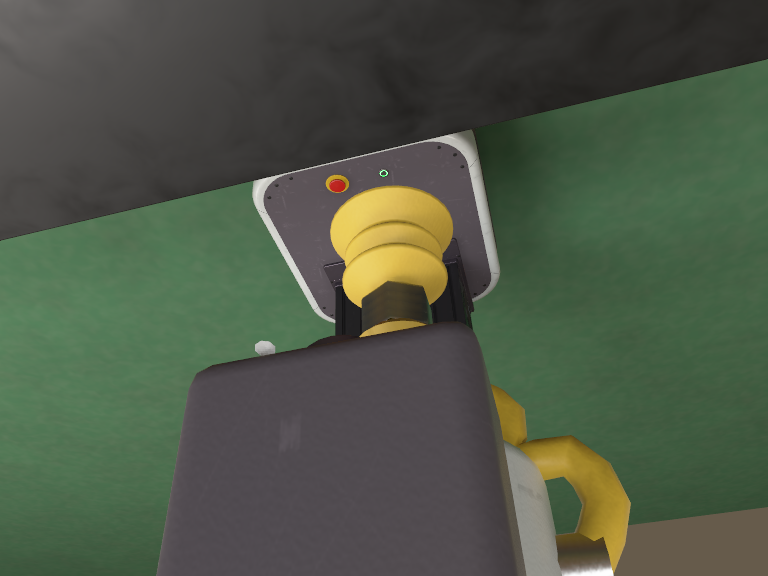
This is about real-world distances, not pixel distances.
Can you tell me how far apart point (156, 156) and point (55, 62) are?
0.098 metres

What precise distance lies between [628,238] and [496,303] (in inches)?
17.31

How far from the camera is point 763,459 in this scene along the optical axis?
3064mm

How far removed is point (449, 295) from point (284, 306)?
739 millimetres

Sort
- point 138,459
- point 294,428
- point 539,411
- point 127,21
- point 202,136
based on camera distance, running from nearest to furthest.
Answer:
point 294,428 → point 127,21 → point 202,136 → point 539,411 → point 138,459

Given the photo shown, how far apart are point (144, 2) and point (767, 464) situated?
346.1 cm

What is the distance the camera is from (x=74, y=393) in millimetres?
2388

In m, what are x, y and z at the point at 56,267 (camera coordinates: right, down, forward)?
(-0.927, -0.058, 1.879)

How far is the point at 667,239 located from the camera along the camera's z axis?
189.7cm

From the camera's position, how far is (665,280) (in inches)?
80.22

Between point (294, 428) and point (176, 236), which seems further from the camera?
point (176, 236)

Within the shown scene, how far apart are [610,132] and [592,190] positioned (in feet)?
0.606

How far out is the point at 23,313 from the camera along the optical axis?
2.030 meters

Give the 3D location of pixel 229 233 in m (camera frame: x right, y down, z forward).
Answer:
(-0.420, -0.148, 1.805)

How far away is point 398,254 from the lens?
0.119m

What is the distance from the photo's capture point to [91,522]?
10.829 ft

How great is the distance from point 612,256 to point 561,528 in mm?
2229

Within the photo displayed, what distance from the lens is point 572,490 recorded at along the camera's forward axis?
10.651 ft

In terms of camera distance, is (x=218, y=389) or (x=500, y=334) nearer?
(x=218, y=389)

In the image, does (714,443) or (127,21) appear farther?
(714,443)

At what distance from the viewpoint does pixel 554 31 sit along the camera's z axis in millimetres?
465

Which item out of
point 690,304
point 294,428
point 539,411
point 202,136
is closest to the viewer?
point 294,428

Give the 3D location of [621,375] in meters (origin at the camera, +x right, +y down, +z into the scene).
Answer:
(0.877, 0.323, 2.450)
